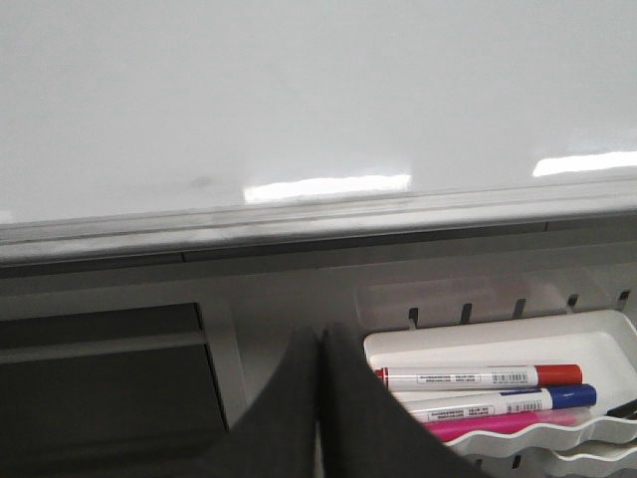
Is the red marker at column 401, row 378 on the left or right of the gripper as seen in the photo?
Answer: Right.
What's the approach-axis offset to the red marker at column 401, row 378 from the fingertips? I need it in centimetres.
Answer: Around 19.3 cm.
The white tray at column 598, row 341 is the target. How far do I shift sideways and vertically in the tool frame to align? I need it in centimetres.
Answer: Right: 21.5 cm and down: 14.3 cm.
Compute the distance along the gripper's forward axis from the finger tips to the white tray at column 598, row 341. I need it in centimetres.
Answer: Around 22.2 cm.
